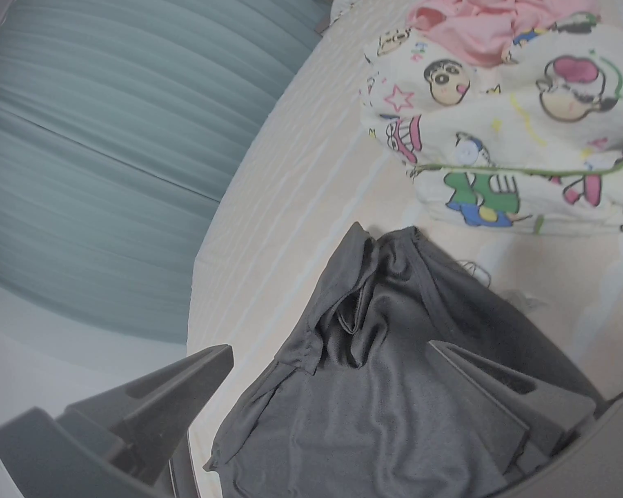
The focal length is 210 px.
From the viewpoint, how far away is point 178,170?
1191 millimetres

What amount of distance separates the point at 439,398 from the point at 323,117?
459 millimetres

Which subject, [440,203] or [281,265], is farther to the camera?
[281,265]

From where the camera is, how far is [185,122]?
1.057 metres

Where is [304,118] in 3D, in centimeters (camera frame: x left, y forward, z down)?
(2.1, 47.4, -32.3)

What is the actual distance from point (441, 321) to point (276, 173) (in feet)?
1.526

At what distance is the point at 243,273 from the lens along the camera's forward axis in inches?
17.46

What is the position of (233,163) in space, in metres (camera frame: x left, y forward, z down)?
(0.526, 1.316, -0.567)

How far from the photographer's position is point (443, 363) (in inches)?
2.78

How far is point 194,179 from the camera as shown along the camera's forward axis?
1265 mm

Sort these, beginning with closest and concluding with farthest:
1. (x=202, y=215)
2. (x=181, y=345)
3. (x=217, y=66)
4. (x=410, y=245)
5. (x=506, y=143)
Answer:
(x=506, y=143) → (x=410, y=245) → (x=217, y=66) → (x=202, y=215) → (x=181, y=345)

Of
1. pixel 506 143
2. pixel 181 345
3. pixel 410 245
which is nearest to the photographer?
pixel 506 143

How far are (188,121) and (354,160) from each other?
131.5 cm

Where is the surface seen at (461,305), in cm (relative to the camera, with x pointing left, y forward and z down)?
(-9.1, 10.9, 3.5)

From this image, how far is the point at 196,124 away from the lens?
1094 millimetres

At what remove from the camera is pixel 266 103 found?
117.6cm

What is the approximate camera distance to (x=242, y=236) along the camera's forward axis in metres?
0.541

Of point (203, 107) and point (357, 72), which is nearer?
point (357, 72)

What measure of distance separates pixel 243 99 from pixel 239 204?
90.0 cm

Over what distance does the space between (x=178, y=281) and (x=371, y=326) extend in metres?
1.883

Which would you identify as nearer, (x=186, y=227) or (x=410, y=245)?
(x=410, y=245)

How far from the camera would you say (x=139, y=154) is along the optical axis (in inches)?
40.70
